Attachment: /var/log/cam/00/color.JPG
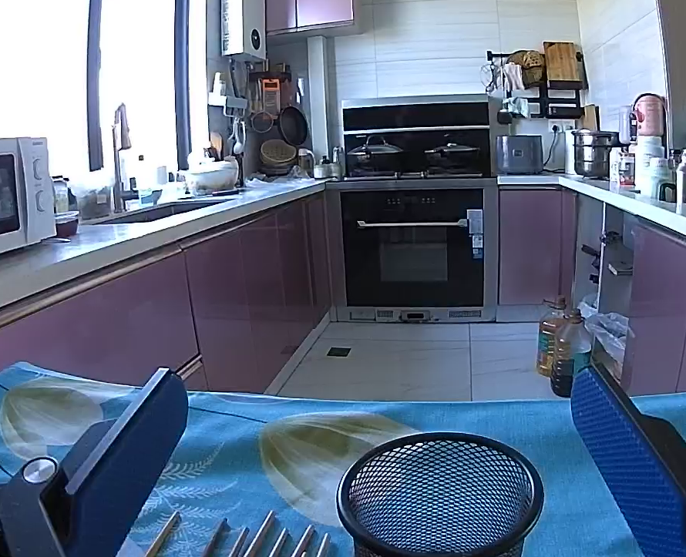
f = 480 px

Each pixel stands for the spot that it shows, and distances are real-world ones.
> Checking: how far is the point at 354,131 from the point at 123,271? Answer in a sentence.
The straight-line distance between the point at 354,131 and the point at 123,271 is 2.07 m.
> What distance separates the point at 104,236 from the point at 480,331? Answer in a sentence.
Measured in 3D, the distance from the point at 104,236 to the point at 480,331 is 1.89 m.
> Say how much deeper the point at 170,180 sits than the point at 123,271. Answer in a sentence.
The distance from the camera to the point at 170,180 exceeds that to the point at 123,271 by 1.15 m.
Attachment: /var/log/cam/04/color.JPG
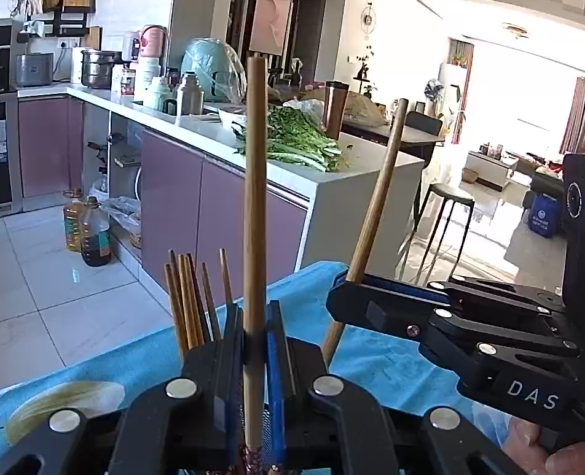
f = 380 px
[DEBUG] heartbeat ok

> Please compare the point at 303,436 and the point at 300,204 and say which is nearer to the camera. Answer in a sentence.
In the depth comparison of the point at 303,436 and the point at 300,204, the closer one is the point at 303,436.
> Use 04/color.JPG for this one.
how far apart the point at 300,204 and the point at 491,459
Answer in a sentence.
Going straight from the point at 300,204 to the point at 491,459 covers 0.81 m.
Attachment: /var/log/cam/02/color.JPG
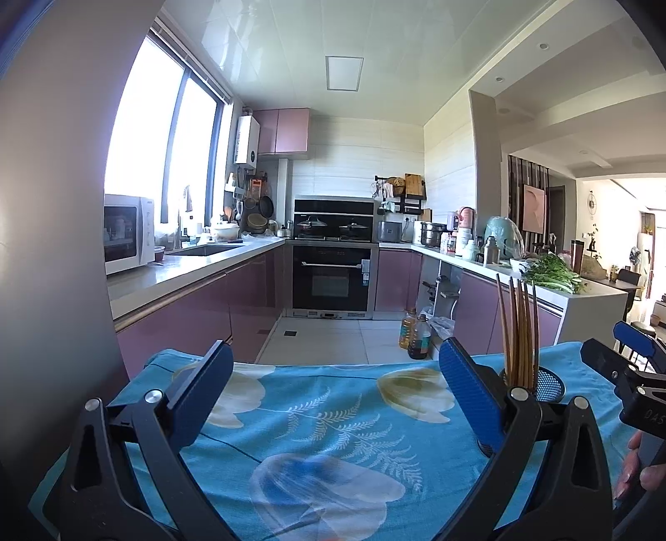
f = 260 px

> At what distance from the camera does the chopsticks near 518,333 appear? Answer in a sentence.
Seen from the camera, the chopsticks near 518,333 lie at a depth of 0.26 m.
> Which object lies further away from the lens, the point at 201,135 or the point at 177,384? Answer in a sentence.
Depth comparison of the point at 201,135 and the point at 177,384: the farther is the point at 201,135.
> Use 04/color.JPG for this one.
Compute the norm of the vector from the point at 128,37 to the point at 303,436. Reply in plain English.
Straight-line distance, the point at 128,37 to the point at 303,436: 2.09 m.
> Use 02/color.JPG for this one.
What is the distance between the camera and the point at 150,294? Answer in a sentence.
The camera sees the point at 150,294 at a depth of 0.55 m.
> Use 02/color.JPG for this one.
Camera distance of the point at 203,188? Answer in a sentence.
Measured from the camera, the point at 203,188 is 2.06 m away.
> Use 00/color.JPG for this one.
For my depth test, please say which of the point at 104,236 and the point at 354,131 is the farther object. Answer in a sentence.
Of the pair the point at 104,236 and the point at 354,131, the one farther out is the point at 354,131.
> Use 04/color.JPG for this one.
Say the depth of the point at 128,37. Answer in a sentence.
The picture puts the point at 128,37 at a depth of 1.65 m.
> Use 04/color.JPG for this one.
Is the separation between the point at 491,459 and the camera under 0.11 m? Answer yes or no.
yes
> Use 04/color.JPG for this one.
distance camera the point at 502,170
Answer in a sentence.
From where the picture was taken, the point at 502,170 is about 4.21 m away.
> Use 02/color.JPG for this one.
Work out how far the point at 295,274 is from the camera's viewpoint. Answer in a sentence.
The estimated depth of the point at 295,274 from the camera is 2.49 m.
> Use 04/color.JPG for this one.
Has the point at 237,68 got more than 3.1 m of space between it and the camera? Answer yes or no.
no
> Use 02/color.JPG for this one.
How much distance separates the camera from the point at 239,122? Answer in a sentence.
From the look of it, the point at 239,122 is 2.15 m from the camera.
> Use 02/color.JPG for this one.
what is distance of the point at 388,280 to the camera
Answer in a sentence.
The estimated depth of the point at 388,280 from the camera is 2.51 m.
